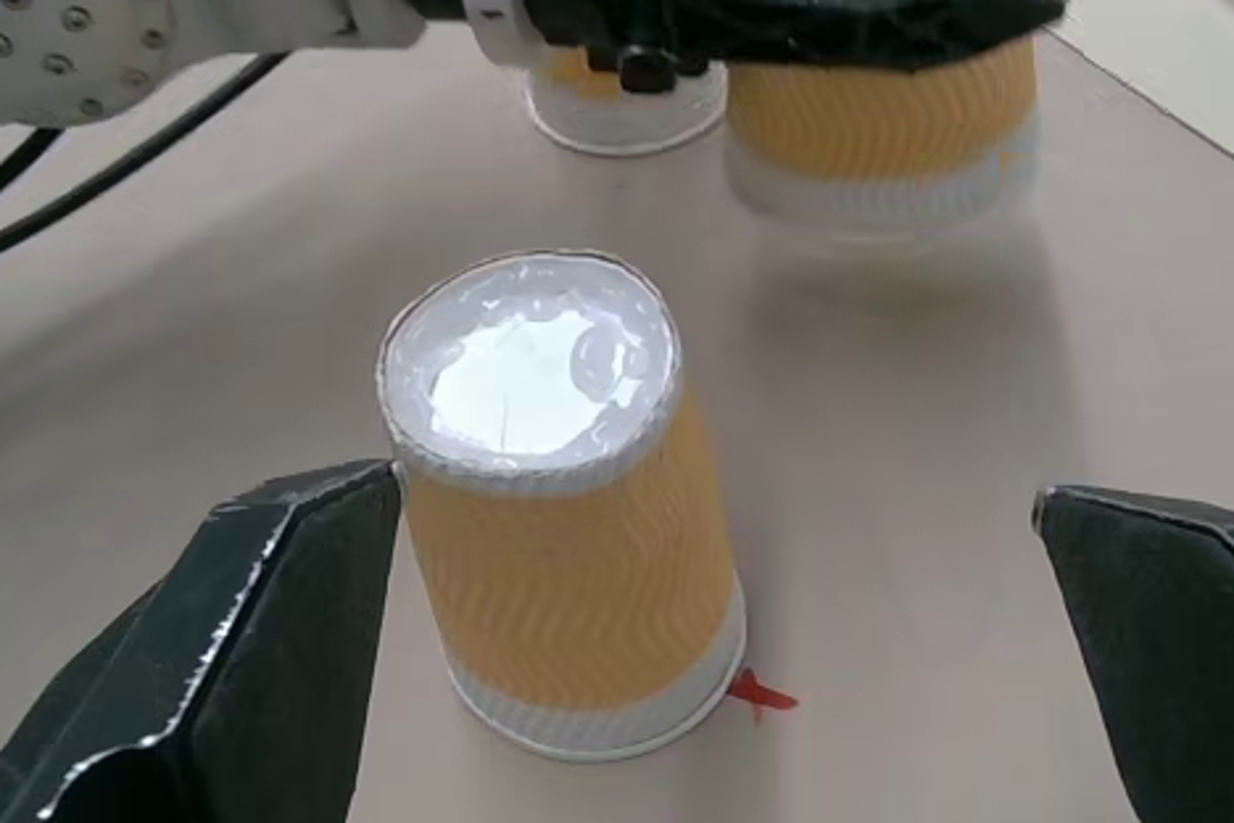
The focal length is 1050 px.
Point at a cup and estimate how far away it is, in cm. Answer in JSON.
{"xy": [562, 523], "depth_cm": 17.5}
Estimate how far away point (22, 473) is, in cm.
27.7
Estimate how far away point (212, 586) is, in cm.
6.8
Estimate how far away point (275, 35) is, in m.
0.242
